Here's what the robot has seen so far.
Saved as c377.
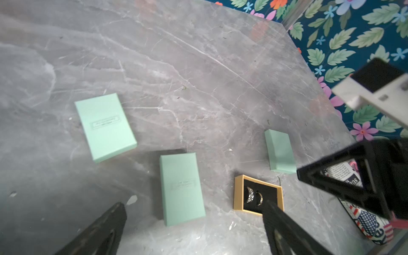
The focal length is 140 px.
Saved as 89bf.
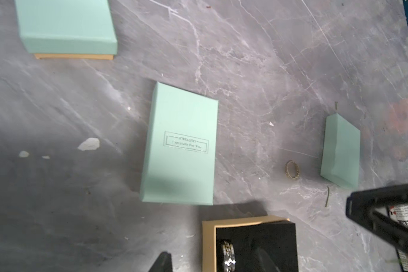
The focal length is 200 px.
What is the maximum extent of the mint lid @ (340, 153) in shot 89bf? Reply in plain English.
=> close to 83 mm
